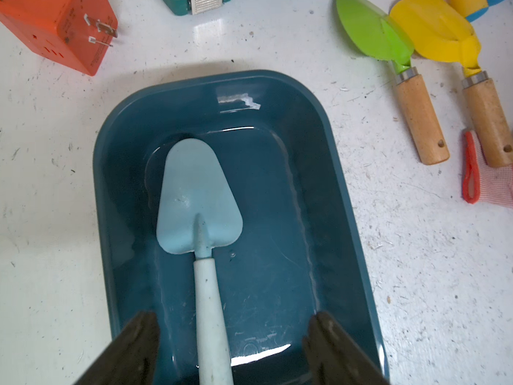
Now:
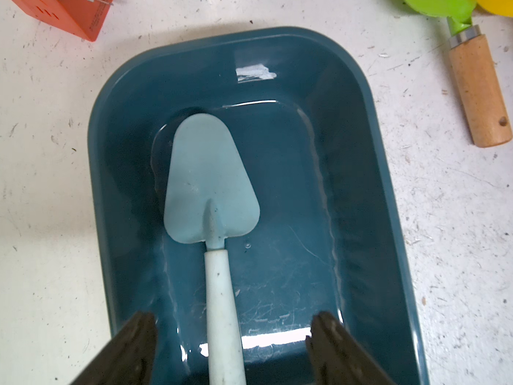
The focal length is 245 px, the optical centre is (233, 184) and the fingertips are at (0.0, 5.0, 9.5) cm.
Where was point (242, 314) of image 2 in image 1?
[229, 319]
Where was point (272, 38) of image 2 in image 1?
[248, 78]
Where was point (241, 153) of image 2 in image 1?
[225, 172]
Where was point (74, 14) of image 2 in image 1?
[78, 54]
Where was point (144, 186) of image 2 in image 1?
[139, 202]
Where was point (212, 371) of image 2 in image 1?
[201, 369]
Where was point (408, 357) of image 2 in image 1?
[372, 350]
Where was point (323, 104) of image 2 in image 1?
[294, 130]
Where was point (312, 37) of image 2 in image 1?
[281, 78]
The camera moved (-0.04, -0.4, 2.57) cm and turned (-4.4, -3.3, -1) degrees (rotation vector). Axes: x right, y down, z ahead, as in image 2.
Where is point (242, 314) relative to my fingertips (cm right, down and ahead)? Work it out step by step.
In image 1: (229, 319)
Lens distortion: small, but non-square pixels can throw off triangulation
Estimated depth ≈ 19.5 cm
Right of the camera ≈ 0.7 cm
Down from the camera ≈ 9.7 cm
Offset = (right, down, depth) - fingertips = (0.7, 9.7, 19.5) - (0.0, 5.0, 9.5) = (0.7, 4.7, 10.0) cm
Between the fingers? no
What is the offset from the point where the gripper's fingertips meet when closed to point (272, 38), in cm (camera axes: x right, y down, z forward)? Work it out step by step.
In image 1: (248, 78)
Lens distortion: small
Corrected for the turn = (248, 78) rotated by (4.4, 3.3, 1) degrees = (265, 55)
Disparity in y = 55 - 38 = 17 px
Pixels from centre = 55 - 184 = -129 px
Depth = (focal length · move down - pixels from centre · move ahead) / disparity = (245 · (-0.4) - (-129) · 2.57) / 17 = (-98 - (-331.53)) / 17 = 233.53 / 17 = 13.7 cm
Right of the camera ≈ 2.2 cm
Down from the camera ≈ -7.6 cm
Offset = (right, down, depth) - fingertips = (2.2, -7.6, 13.7) - (0.0, 5.0, 9.5) = (2.2, -12.6, 4.2) cm
Between the fingers? no
